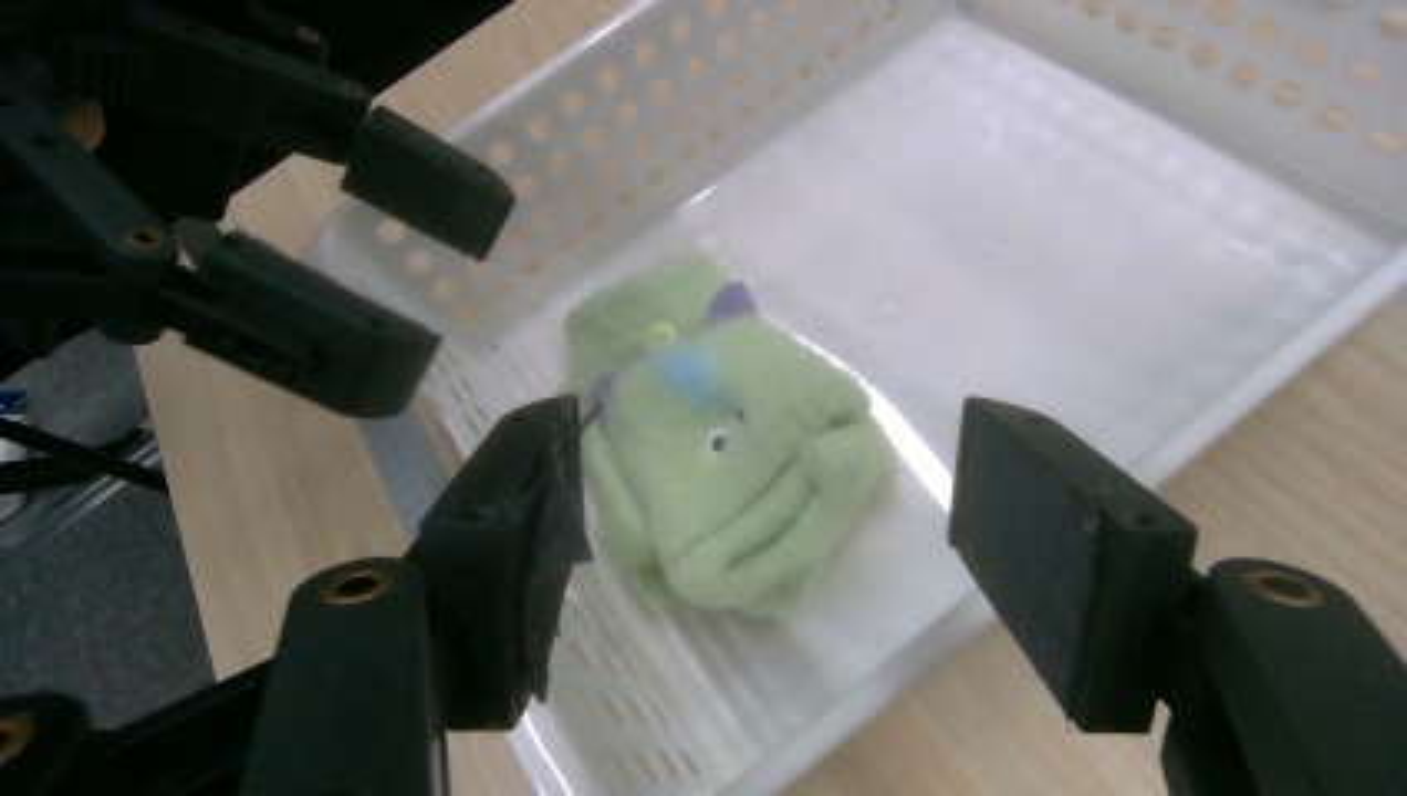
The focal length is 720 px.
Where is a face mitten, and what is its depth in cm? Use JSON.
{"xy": [735, 446], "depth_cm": 19.4}
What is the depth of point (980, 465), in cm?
9.6
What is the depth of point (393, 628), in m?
0.06
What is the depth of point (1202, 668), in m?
0.07
